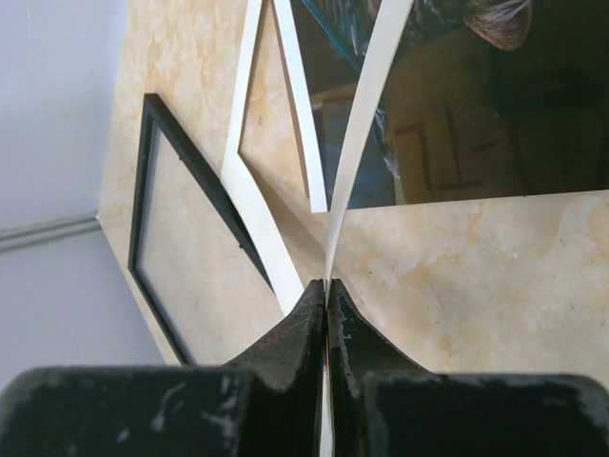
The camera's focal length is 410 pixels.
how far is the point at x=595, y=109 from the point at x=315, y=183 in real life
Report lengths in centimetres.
19.0 cm
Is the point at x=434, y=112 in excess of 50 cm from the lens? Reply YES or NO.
NO
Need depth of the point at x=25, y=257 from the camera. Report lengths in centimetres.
79.8 cm
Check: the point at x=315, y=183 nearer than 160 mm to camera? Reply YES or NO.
NO
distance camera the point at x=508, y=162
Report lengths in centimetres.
20.2 cm
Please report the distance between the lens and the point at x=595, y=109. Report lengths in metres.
0.167 m
